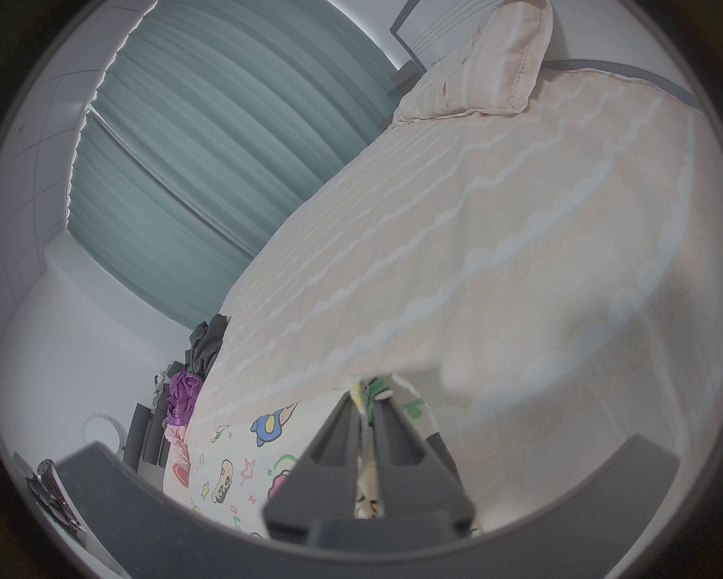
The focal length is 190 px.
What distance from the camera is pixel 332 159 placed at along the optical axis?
1186mm

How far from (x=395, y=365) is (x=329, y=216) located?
1.392 ft

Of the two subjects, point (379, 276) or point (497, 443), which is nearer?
point (497, 443)

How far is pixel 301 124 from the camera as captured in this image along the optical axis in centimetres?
100.5

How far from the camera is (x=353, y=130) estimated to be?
1088 millimetres

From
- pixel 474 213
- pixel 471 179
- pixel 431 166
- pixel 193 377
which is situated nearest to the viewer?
pixel 474 213

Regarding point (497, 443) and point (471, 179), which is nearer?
point (497, 443)

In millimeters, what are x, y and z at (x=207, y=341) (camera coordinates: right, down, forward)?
(-514, 170, 537)

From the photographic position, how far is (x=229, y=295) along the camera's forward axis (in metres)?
1.25

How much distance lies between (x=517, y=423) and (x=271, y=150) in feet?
5.19

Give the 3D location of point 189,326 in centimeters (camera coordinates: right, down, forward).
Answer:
(-215.3, 45.1, 194.0)

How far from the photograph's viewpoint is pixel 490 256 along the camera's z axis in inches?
4.61

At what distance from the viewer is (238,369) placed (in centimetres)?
32.0

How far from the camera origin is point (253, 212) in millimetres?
1320

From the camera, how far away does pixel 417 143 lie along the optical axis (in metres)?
0.37

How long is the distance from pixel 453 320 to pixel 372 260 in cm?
12.3

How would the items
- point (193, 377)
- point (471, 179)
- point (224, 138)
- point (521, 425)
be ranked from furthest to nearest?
point (224, 138) > point (193, 377) > point (471, 179) > point (521, 425)

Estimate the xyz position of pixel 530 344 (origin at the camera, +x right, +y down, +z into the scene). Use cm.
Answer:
(8.4, 2.7, 7.6)

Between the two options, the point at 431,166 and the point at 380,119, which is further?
the point at 380,119

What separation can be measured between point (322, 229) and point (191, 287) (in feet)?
6.75

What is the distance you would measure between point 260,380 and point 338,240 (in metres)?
0.24

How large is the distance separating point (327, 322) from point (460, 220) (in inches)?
6.48

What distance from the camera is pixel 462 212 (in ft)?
0.52
